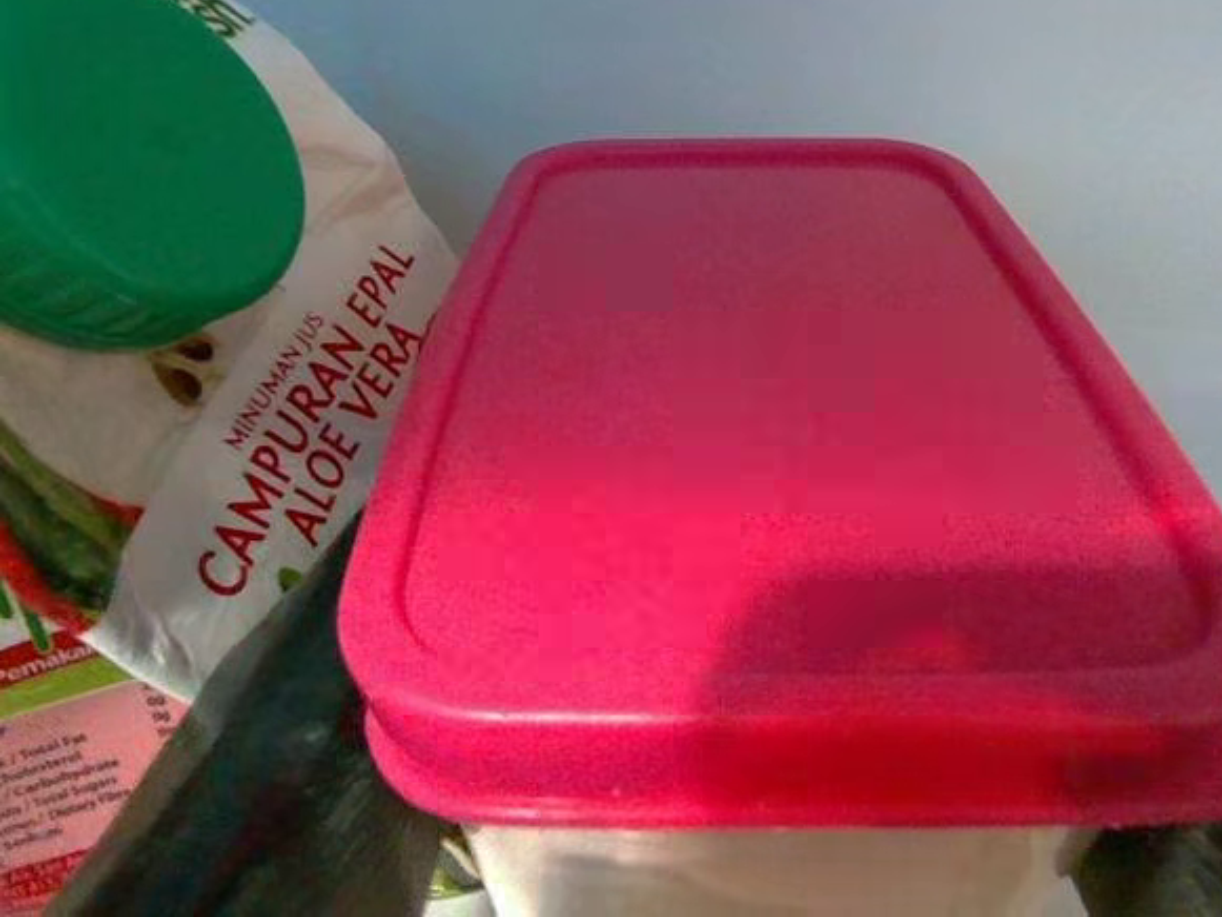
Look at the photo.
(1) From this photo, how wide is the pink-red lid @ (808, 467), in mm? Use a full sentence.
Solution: Edge to edge, the pink-red lid @ (808, 467) spans 60 millimeters.
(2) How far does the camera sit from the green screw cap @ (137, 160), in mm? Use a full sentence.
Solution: The green screw cap @ (137, 160) lies at roughly 69 millimeters from the camera.
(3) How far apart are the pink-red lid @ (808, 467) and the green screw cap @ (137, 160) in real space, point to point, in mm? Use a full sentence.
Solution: In the real scene, the pink-red lid @ (808, 467) and the green screw cap @ (137, 160) are separated by 60 millimeters, point to point.
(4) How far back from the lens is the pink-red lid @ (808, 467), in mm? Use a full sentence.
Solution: The scene depth at the pink-red lid @ (808, 467) is 62 millimeters.
